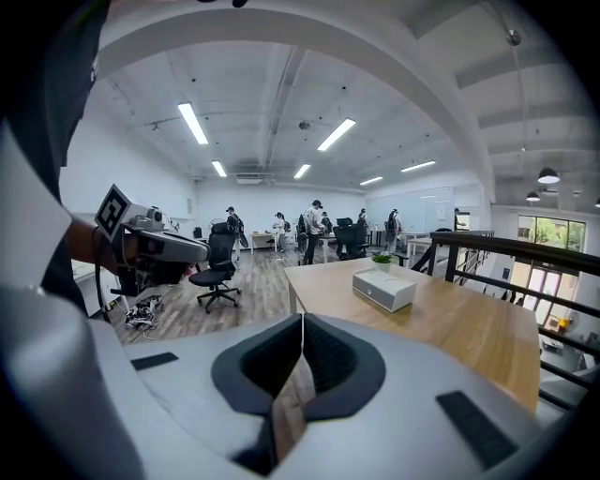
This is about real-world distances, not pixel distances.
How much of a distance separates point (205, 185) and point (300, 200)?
4.047 metres

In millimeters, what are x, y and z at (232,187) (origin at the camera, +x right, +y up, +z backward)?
(-2863, 2282, -5249)

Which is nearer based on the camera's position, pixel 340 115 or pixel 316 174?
pixel 340 115

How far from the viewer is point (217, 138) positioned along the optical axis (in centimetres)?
288.0

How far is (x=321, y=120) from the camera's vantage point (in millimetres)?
2837

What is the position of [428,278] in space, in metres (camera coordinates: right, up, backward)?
(0.757, -0.211, -0.663)

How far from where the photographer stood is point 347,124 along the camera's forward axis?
2043 mm

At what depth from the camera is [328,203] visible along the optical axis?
6.078 metres

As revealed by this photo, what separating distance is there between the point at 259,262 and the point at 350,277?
11.961ft

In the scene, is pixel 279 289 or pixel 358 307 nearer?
pixel 358 307

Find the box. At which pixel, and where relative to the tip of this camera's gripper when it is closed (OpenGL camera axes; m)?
[382,288], offset (0.321, -0.120, -0.386)

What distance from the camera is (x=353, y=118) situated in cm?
269.9

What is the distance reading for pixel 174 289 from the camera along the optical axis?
214.4cm

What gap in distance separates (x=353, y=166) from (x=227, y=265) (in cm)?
592.0

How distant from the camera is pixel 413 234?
13.139ft

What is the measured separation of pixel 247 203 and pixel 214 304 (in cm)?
451.1

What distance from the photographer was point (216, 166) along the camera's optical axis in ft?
11.242

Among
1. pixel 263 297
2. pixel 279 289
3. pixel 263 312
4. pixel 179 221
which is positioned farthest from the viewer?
pixel 179 221
